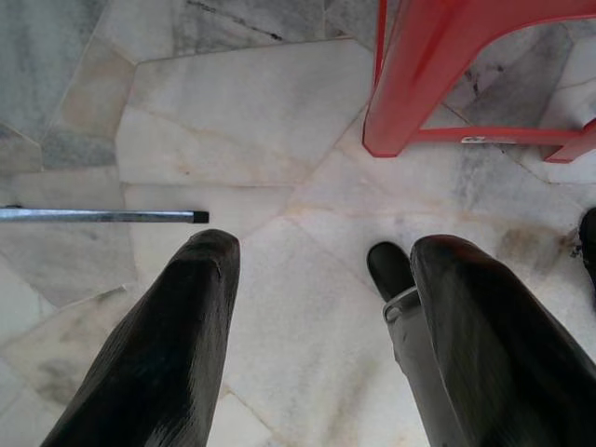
Out of the spot at pixel x=300, y=261 and the spot at pixel x=426, y=78, closest to the camera is the spot at pixel x=426, y=78.
Of the spot at pixel x=252, y=169 and the spot at pixel x=494, y=26, the shallower in depth is the spot at pixel x=494, y=26.
Seen from the camera, the marble floor seen at x=280, y=140 lies at a depth of 67.8 cm.
From the lens, the spot at pixel x=355, y=294 is about 66.3 cm away.
The spot at pixel x=477, y=231 appears at a camera distance of 63.5 cm.
The camera depth at the spot at pixel x=555, y=180 is 61.6 cm.
